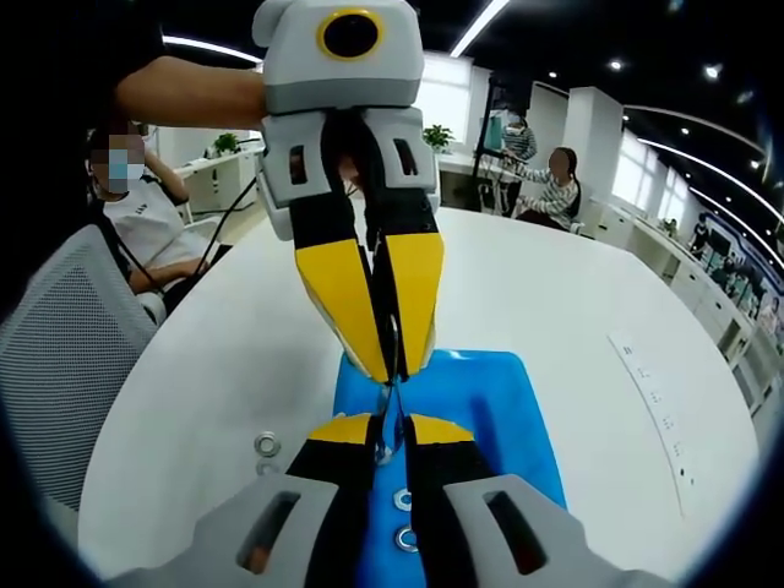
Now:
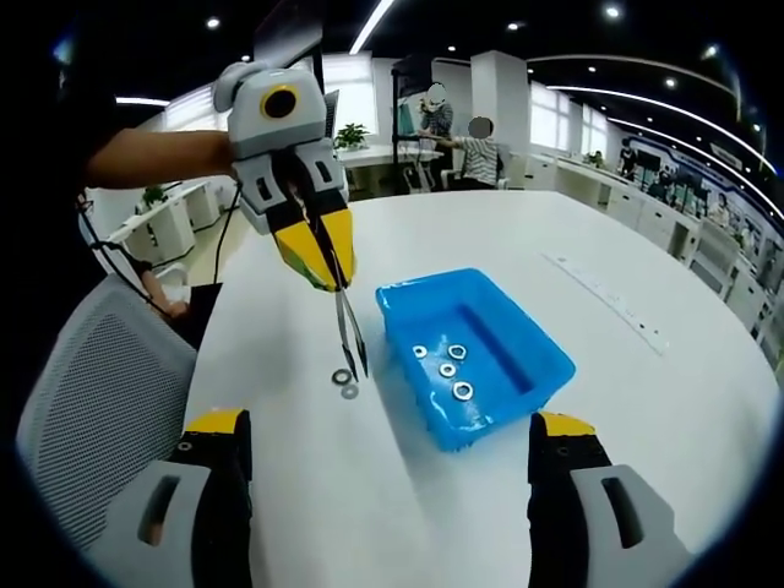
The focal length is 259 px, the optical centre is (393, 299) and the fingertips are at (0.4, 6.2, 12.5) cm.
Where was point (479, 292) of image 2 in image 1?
[510, 390]
